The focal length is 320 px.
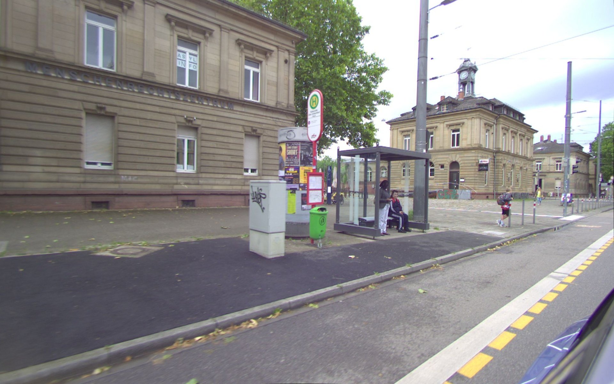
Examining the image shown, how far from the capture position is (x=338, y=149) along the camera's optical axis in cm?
967

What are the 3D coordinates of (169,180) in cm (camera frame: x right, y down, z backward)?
(-597, -35, -1420)

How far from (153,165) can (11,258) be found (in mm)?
8695

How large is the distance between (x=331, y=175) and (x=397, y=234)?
1344 centimetres

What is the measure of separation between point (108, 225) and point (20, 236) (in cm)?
210

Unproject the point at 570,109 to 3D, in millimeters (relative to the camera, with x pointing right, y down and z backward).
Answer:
(25687, -7304, -30540)

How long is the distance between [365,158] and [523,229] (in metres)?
6.43

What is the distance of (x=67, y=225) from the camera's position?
8.84 metres

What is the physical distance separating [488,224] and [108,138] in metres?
15.9

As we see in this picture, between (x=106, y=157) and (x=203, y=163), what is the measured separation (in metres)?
3.95

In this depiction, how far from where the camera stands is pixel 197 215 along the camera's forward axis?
40.4 ft

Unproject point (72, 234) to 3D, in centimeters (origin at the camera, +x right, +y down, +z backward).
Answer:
(-563, 108, -775)

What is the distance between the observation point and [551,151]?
2745 inches

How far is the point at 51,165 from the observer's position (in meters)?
11.6

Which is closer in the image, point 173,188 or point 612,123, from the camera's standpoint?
point 173,188

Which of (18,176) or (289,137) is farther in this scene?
(18,176)

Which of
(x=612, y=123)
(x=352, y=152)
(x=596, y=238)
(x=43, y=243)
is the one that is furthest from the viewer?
(x=612, y=123)

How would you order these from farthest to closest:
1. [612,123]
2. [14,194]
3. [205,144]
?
[612,123]
[205,144]
[14,194]

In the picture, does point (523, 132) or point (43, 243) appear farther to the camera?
point (523, 132)

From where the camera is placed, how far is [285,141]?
8.23 metres

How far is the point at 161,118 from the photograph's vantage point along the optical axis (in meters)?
13.9

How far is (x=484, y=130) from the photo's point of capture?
1464 inches

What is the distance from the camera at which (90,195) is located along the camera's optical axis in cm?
1233
